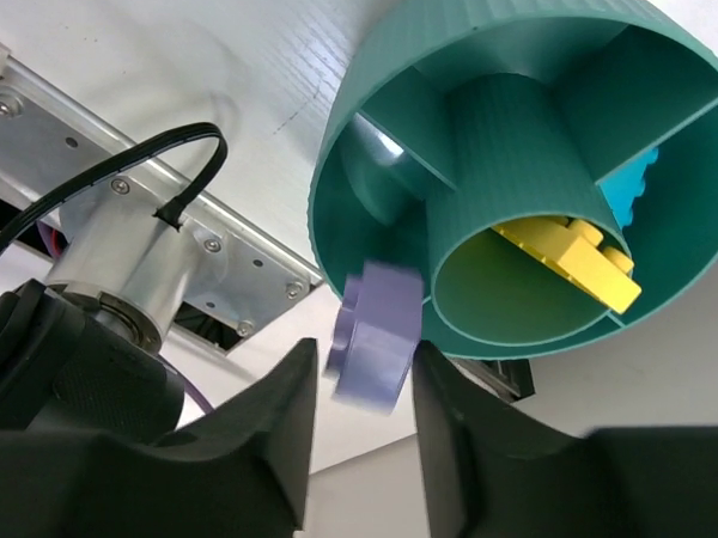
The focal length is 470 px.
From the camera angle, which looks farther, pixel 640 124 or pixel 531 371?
pixel 531 371

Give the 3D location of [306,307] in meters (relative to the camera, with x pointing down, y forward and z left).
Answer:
(0.028, 0.336, 0.037)

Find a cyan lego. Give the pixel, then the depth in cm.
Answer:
[627,190], 18.9 cm

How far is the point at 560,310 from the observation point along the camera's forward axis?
168 mm

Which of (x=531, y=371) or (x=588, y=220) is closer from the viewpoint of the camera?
(x=588, y=220)

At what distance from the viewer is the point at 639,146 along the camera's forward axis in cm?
14.0

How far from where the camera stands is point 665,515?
0.029 metres

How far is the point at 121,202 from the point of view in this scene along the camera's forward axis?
252 millimetres

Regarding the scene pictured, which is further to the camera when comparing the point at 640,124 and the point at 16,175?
the point at 16,175

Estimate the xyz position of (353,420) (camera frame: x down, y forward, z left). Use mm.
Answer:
(144, 444, 5)

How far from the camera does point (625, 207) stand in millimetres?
194

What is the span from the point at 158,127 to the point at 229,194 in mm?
51

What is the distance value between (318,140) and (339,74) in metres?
0.037

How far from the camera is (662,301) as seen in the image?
0.183 meters

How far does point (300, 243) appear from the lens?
0.303 metres

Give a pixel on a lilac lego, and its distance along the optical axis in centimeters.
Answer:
[370,340], 13.2 centimeters

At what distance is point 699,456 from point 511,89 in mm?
178

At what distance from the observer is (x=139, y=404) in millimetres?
192

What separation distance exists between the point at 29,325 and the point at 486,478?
18.7 cm
